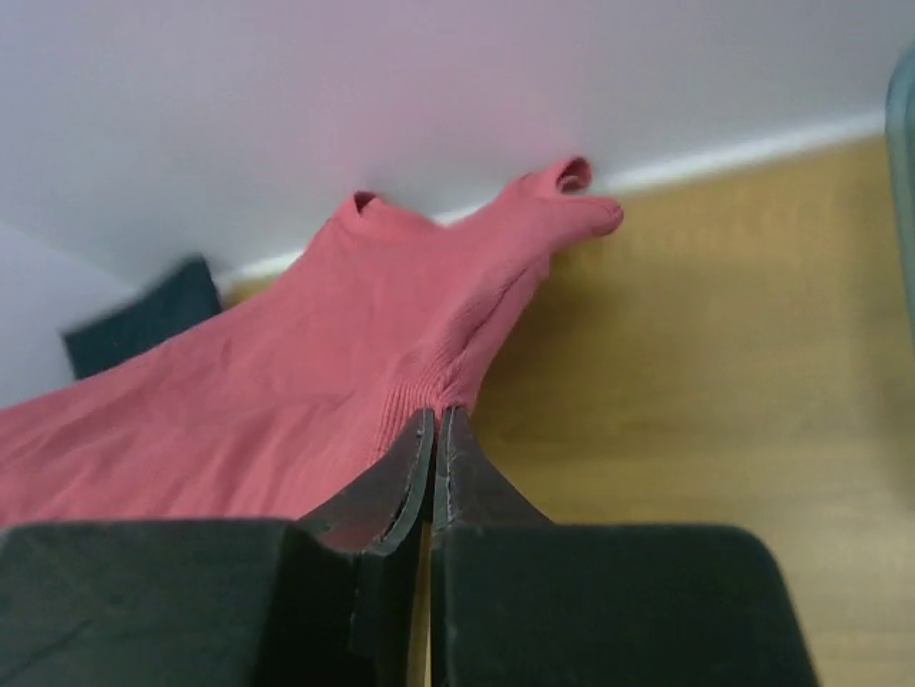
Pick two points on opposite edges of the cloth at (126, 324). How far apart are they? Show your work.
Actual size ~ 22.0 cm
Endpoints: (67, 355), (213, 281)
Size in pixels = sqrt((213 - 67)**2 + (355 - 281)**2) = 164 px
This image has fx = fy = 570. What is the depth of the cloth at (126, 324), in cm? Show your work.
Depth = focal length * actual size / size in pixels = 570 * 22.0 / 164 = 76.5 cm
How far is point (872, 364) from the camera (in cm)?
43.1
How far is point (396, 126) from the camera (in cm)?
49.9
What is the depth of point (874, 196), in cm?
48.1
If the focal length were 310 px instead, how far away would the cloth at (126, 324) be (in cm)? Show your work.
Depth = focal length * actual size / size in pixels = 310 * 22.0 / 164 = 41.6 cm
